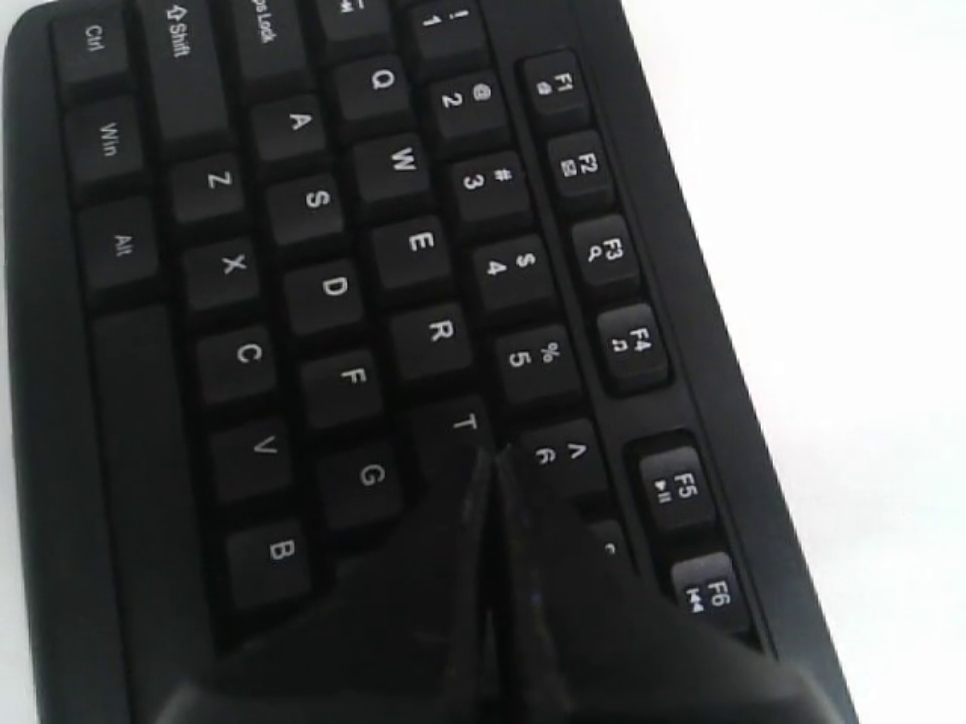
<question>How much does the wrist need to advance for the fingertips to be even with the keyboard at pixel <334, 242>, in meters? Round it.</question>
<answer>0.05 m</answer>
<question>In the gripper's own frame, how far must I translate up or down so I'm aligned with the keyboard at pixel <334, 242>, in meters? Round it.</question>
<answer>up 0.04 m</answer>
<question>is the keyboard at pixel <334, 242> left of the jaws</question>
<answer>yes</answer>
